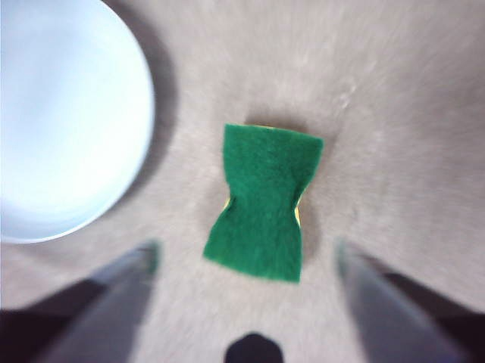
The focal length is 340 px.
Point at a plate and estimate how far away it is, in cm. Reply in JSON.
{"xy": [64, 114], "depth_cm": 28.2}
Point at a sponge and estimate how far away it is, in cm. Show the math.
Position in the image: (262, 201)
Endpoints: (250, 274), (275, 127)
Size in pixels = sqrt((275 - 250)^2 + (274 - 127)^2) = 149 px
Real size ≈ 9.9 cm
Depth = focal length * real size / size in pixels = 340 * 9.9 / 149 = 22.6 cm
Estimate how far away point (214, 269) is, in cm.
26.4
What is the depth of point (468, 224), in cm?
24.0
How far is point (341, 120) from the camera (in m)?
0.255
